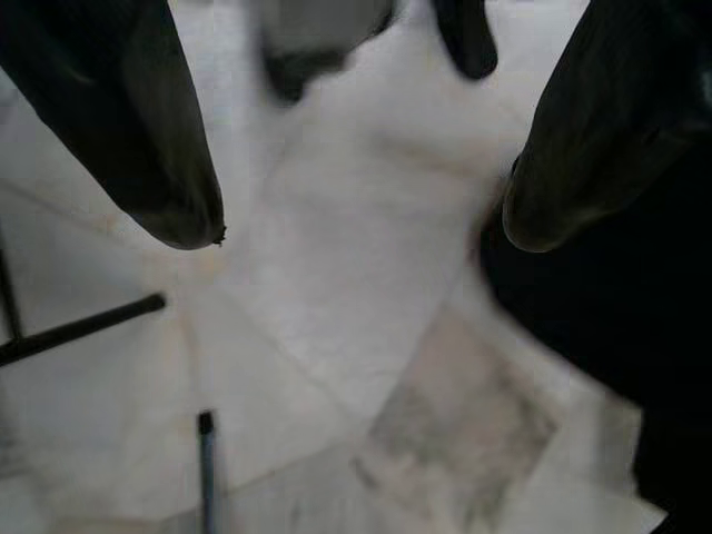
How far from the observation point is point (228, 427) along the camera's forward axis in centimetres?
61.7

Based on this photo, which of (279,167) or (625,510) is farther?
(625,510)

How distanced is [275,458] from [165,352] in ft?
0.714

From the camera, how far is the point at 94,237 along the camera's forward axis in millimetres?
558

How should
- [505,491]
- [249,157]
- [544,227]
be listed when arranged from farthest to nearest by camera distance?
[505,491] > [249,157] > [544,227]

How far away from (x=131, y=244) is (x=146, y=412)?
22.8 centimetres

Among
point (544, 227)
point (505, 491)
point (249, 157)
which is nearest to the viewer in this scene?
point (544, 227)

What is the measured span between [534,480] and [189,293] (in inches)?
25.02

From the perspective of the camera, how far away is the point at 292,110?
0.577 m

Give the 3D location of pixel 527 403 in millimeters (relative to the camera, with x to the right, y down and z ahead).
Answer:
(276, 203, 701)

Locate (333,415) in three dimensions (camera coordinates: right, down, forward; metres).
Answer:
(-0.031, 0.202, 0.641)

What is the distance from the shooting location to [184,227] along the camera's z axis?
8.6 cm

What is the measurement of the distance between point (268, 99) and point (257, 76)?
0.032 meters

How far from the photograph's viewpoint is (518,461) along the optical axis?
72.2 cm

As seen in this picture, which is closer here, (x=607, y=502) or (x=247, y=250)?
(x=247, y=250)

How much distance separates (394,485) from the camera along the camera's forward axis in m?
0.671

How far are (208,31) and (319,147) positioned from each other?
196 millimetres

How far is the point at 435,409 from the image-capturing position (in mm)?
666

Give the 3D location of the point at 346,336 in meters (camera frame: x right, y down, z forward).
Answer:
(-0.012, 0.086, 0.630)

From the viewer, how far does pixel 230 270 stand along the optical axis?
0.593 metres

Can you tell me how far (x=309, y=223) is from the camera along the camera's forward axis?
600 mm

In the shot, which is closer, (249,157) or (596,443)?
(249,157)

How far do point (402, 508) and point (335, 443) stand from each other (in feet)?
0.517
